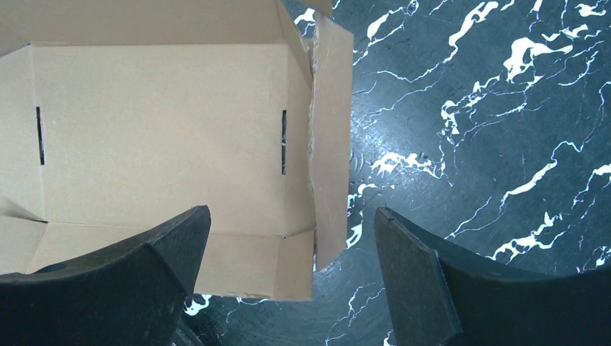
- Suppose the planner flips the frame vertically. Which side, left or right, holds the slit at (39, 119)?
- left
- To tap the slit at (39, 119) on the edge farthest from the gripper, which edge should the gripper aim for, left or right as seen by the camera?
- left
